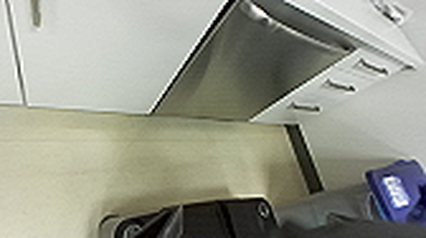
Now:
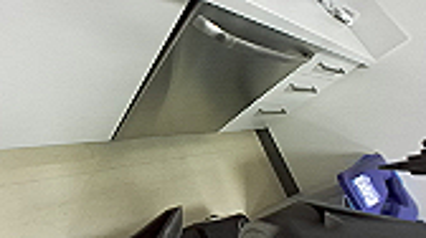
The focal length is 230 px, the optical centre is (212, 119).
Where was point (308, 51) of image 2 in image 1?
[349, 46]
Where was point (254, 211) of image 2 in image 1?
[274, 202]
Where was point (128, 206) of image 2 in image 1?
[159, 176]
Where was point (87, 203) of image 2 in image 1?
[125, 167]
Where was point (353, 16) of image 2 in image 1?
[404, 14]
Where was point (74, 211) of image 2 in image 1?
[114, 172]
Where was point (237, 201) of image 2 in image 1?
[259, 190]
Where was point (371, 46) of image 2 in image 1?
[422, 48]
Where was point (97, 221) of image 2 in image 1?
[132, 184]
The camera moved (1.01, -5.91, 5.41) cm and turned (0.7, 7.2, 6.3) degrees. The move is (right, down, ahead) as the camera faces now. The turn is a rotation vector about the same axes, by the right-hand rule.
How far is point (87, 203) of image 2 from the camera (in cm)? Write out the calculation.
In image 1: (125, 167)
Lens distortion: small
With the camera's turn undone = (125, 167) rotated by (-0.7, -7.2, -6.3) degrees = (96, 184)
Parallax in y = 184 - 203 = -19 px
Pixels from centre = 184 - 119 = 65 px
Depth = (focal length × move down - pixels from centre × move ahead) / parallax = (230 × (-5.91) - 65 × 5.41) / (-19) = (-1359.3 - 351.65) / (-19) = -1710.95 / (-19) = 90.0 cm
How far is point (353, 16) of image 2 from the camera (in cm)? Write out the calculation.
In image 1: (404, 14)
Lens distortion: small
With the camera's turn undone = (404, 14) rotated by (-0.7, -7.2, -6.3) degrees = (348, 9)
Parallax in y = 9 - 16 = -7 px, too small to triangulate
Estimated depth ≈ 122.5 cm
